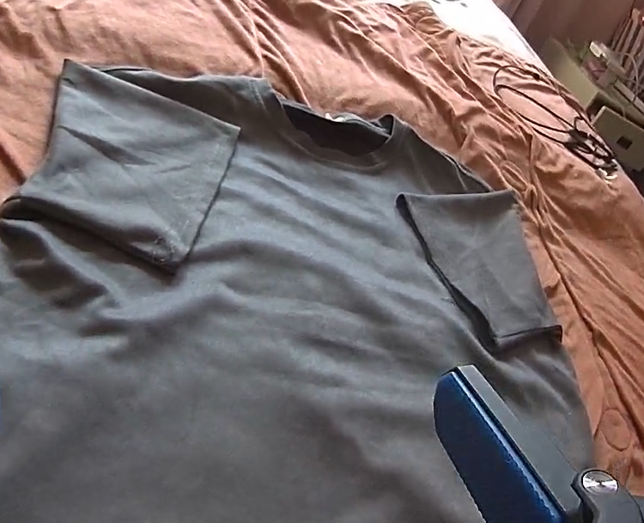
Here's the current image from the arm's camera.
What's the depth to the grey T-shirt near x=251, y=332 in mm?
375 millimeters.
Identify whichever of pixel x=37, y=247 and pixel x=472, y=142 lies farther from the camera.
Pixel x=472, y=142.
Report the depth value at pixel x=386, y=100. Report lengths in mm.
668 millimeters.
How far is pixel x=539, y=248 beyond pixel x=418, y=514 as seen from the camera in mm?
313 millimeters.
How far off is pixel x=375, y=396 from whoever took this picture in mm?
384 millimeters.
